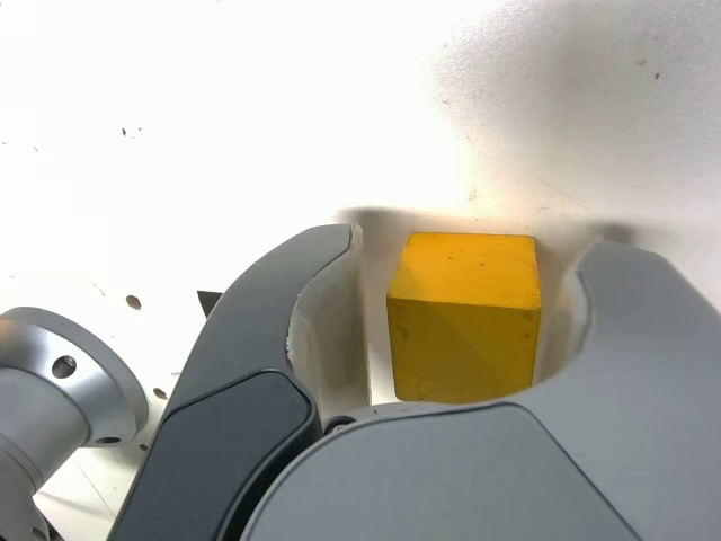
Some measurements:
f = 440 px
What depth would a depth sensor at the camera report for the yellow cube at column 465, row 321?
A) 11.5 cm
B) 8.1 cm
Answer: A)
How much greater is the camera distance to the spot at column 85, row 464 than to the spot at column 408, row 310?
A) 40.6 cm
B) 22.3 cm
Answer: B)
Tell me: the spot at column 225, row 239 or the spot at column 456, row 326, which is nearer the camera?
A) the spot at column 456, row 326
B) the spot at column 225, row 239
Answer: A)
